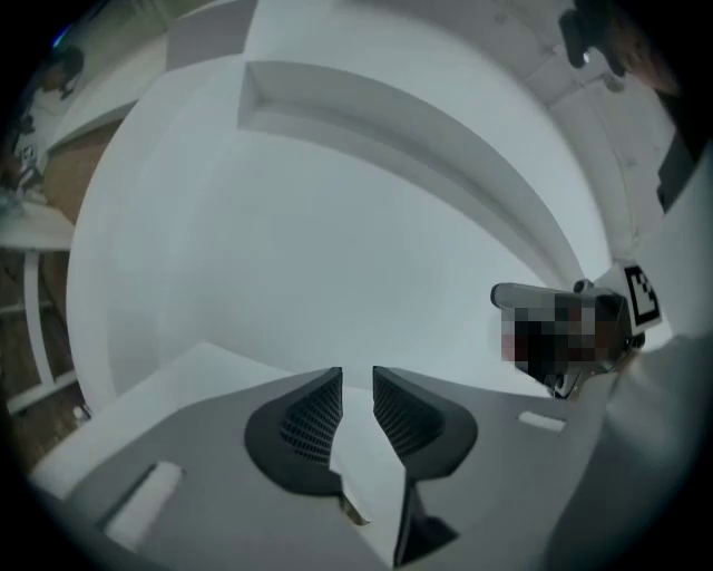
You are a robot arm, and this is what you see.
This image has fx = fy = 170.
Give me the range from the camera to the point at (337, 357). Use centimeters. approx. 40.4 cm
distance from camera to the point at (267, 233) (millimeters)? approx. 378 mm
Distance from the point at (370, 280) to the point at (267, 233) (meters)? approx. 0.282 m
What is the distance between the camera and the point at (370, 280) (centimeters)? approx. 42.1 cm
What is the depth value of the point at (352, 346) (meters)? approx. 0.410 m
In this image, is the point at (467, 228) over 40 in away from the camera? nope
